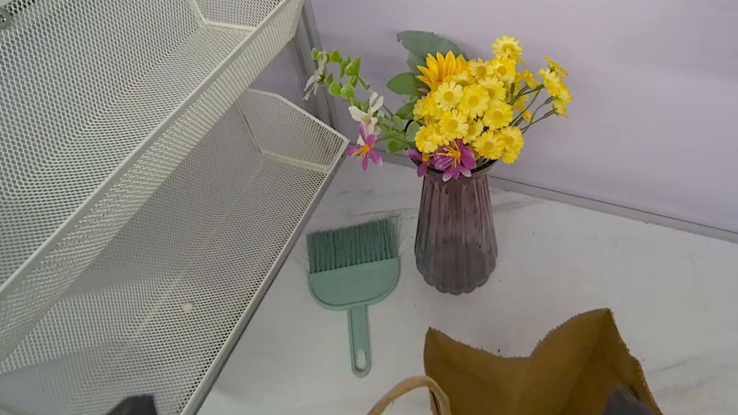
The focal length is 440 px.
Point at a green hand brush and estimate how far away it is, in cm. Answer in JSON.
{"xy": [352, 278], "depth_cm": 57.3}
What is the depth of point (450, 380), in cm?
28.2
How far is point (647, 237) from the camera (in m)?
0.571
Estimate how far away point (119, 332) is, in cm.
41.1
